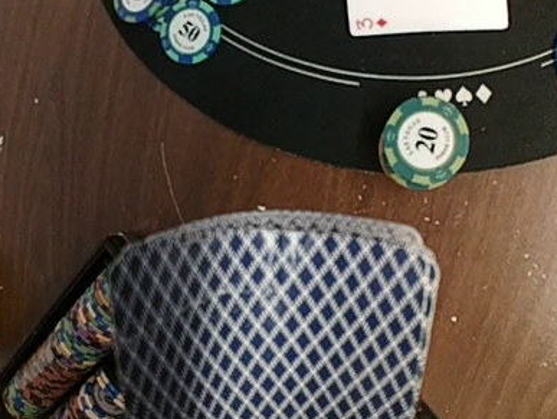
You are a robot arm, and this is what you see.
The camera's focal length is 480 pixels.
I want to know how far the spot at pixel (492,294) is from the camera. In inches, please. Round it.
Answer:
10 in
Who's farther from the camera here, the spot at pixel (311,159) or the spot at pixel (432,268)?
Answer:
the spot at pixel (311,159)
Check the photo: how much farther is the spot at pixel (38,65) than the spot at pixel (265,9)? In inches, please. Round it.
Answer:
3 in
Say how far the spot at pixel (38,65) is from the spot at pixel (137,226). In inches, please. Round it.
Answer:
6 in
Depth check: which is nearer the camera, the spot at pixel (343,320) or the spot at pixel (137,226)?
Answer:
the spot at pixel (343,320)
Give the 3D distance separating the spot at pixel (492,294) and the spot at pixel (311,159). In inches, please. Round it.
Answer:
5 in
